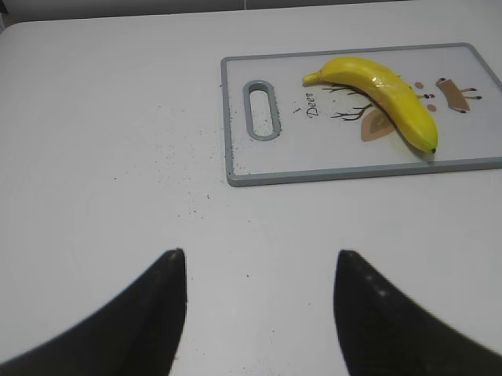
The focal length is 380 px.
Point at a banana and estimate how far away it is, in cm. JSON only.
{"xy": [369, 76], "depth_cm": 46.5}
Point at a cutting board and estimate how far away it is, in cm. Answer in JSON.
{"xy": [292, 133], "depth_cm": 45.5}
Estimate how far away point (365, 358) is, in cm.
9.2
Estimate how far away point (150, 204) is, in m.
0.406
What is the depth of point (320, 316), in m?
0.325
